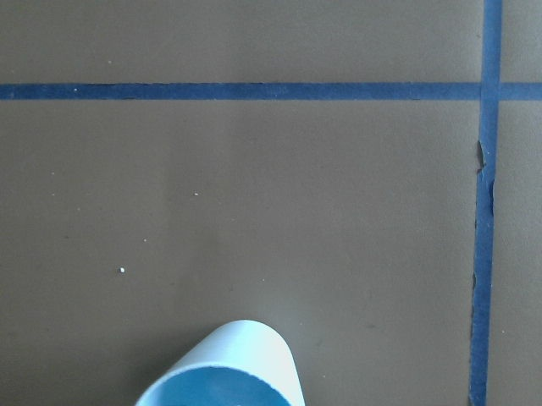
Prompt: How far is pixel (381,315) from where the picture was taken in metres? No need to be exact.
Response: 0.23 m

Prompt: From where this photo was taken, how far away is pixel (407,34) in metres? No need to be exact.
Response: 0.23 m

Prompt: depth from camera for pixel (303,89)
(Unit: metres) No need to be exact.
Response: 0.23 m

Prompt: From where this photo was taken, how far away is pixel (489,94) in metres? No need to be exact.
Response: 0.22 m

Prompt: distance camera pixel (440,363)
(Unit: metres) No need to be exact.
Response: 0.23 m

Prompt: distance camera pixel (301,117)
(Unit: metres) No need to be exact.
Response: 0.23 m

